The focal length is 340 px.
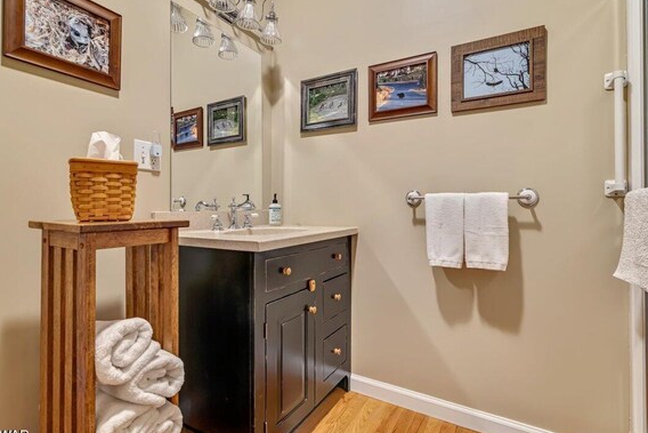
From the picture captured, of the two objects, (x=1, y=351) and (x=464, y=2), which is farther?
(x=464, y=2)

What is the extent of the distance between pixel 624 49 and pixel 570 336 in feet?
3.63

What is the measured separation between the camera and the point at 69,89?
113 centimetres

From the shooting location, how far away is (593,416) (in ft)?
4.49

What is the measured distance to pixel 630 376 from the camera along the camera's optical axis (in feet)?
4.28

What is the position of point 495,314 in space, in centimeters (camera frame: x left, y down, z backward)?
(-75, 43, -153)

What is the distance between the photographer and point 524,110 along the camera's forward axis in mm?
1455

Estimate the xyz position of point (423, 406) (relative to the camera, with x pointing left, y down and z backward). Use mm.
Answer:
(-477, 913, -1657)

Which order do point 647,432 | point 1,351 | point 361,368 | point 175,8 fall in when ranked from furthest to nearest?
point 361,368
point 175,8
point 647,432
point 1,351

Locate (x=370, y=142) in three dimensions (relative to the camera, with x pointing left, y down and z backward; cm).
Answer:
(-24, -40, -180)

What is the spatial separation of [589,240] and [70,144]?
197cm

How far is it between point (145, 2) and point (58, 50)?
0.45m

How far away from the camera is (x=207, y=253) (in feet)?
4.07

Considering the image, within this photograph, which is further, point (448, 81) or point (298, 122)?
point (298, 122)

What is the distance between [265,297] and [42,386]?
2.18 ft

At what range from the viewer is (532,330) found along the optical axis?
57.7 inches

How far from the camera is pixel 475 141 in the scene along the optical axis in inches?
61.1

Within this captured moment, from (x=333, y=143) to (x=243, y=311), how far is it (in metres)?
1.11

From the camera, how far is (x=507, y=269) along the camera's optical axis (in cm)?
150

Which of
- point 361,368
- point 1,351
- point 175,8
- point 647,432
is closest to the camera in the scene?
point 1,351

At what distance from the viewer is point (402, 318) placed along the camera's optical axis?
5.65 ft

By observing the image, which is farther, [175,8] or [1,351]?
[175,8]

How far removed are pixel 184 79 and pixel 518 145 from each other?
5.02 feet
